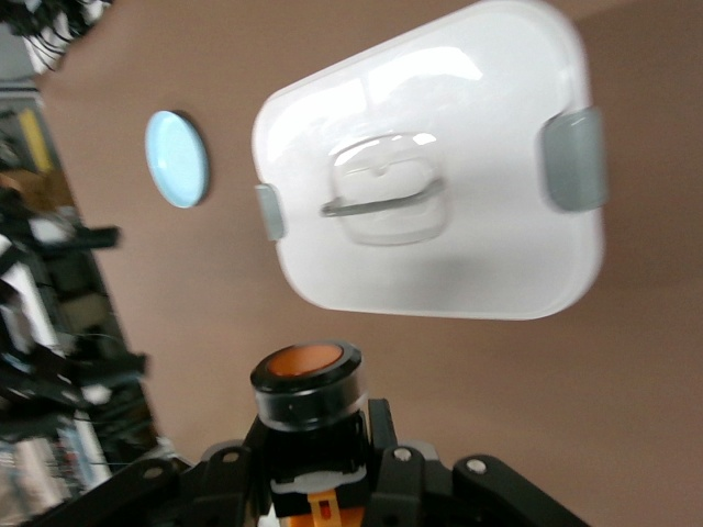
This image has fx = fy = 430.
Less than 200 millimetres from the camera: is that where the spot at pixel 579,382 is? Nope.
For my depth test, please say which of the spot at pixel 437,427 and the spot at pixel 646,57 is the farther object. spot at pixel 437,427
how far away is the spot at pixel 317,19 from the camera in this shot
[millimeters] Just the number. 543
